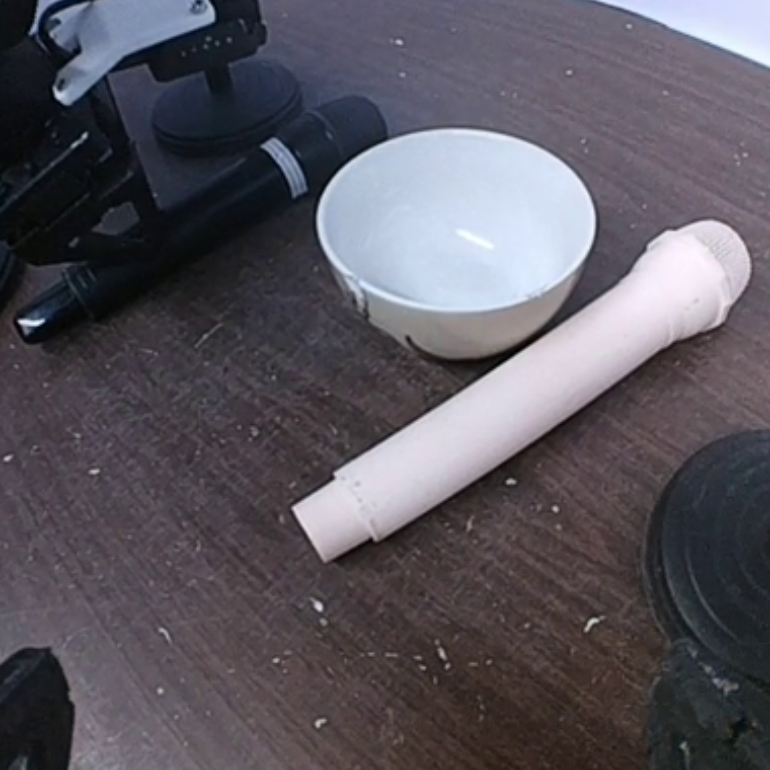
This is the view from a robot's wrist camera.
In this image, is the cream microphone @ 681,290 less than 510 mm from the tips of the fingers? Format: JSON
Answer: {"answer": true}
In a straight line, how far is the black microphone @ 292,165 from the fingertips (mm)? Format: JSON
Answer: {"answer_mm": 313}
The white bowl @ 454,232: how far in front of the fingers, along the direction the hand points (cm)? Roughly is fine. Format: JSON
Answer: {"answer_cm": 26}
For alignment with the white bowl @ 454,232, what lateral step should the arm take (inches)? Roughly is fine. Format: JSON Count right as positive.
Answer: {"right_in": 2}
